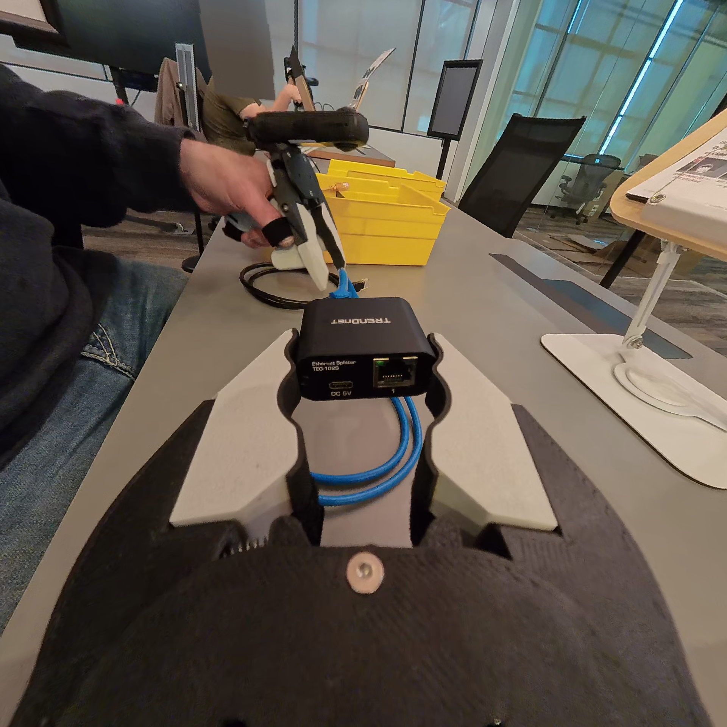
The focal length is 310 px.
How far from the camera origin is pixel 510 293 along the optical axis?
531mm

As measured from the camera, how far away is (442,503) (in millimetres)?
71

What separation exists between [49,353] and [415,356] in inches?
11.19

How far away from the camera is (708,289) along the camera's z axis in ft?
10.33

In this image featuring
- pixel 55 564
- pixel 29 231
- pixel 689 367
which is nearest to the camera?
pixel 55 564

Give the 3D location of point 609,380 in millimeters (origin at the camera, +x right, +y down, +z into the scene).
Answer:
(286, 20, 356)

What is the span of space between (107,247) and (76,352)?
2349mm

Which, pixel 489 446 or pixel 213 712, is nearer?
pixel 213 712

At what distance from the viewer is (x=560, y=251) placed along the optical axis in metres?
3.42

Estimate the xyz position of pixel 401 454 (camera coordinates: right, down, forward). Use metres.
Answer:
(0.029, 0.068, 0.229)

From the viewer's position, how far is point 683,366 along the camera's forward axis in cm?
41.3

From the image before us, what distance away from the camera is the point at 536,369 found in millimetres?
358

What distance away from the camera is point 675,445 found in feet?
0.93

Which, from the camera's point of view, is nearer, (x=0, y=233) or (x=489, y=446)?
(x=489, y=446)

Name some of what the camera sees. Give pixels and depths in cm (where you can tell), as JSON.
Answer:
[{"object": "black switch", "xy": [364, 334], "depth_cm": 11.8}, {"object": "black coil", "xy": [275, 293], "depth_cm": 41.0}, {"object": "grey table", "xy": [492, 314], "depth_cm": 45.3}, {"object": "blue cord", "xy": [373, 472]}]

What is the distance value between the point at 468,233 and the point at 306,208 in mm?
613

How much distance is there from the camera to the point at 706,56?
4.22 meters

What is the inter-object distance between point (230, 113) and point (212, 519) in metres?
2.32
